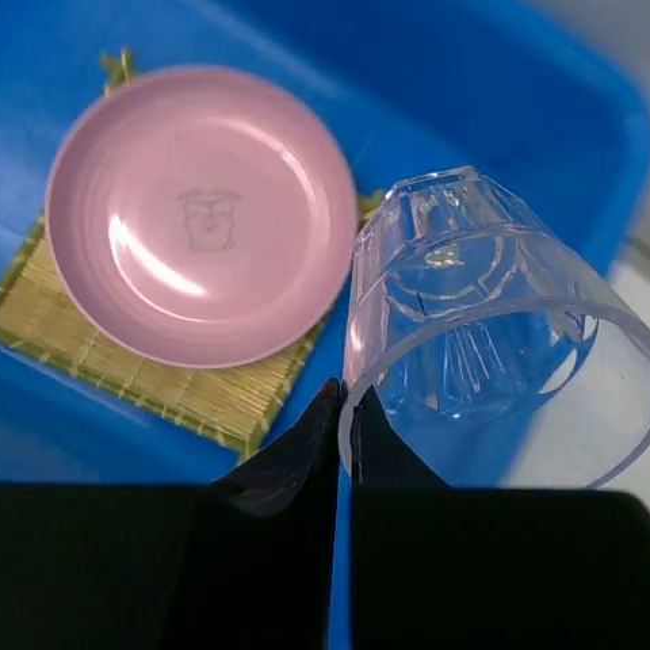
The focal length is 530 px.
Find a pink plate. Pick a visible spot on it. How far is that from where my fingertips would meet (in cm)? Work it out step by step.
Where the fingertips would meet: at (350, 389), depth ≈ 14.9 cm
Pink plate: at (203, 213), depth ≈ 38.2 cm
Forward = object depth - fingertip depth = 38.2 - 14.9 = 23.3 cm
Right of the fingertips ≈ -11.5 cm
Down from the fingertips ≈ -9.7 cm
Distance = sqrt(forward^2 + right^2 + down^2) = sqrt(23.3^2 + (-11.5)^2 + (-9.7)^2) = 27.7 cm
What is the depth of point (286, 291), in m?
0.384
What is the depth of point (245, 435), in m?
0.381
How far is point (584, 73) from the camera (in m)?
0.302
